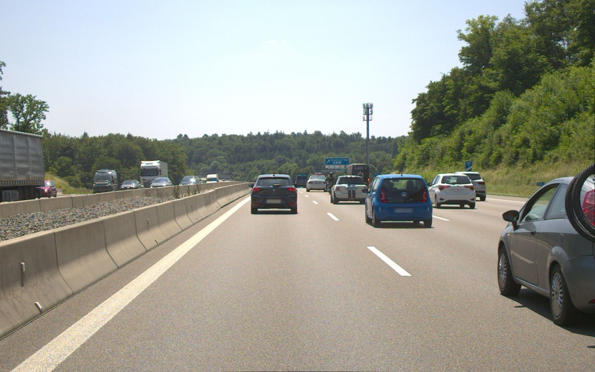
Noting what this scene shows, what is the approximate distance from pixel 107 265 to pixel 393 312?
16.8ft

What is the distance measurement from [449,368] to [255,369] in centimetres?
151

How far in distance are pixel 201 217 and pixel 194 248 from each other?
415 inches

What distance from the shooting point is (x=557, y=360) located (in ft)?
28.2

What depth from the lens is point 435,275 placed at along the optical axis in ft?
50.2

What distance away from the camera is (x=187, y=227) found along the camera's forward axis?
26.0m

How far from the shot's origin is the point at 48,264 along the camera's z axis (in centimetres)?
1175

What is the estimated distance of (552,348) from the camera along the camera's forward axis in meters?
9.12

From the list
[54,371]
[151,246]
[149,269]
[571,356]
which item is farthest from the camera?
[151,246]

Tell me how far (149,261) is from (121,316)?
651 cm

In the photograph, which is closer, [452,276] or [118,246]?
[452,276]

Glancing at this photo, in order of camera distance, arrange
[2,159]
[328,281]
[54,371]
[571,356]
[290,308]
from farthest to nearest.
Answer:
[2,159] → [328,281] → [290,308] → [571,356] → [54,371]

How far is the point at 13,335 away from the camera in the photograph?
9.54m

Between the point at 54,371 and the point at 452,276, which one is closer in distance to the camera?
the point at 54,371

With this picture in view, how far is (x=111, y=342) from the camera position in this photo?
9276mm

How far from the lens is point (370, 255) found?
19067 millimetres

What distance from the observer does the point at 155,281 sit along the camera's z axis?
14.4 metres

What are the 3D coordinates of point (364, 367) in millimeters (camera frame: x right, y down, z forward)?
(538, 1426, 8220)

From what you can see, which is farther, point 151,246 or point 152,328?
point 151,246

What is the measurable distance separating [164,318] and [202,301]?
1458 mm

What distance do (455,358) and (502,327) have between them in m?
1.84

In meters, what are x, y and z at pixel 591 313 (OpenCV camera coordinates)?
(2.66, 1.17, 9.54)

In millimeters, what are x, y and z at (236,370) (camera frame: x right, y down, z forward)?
(-451, 1426, 8079)
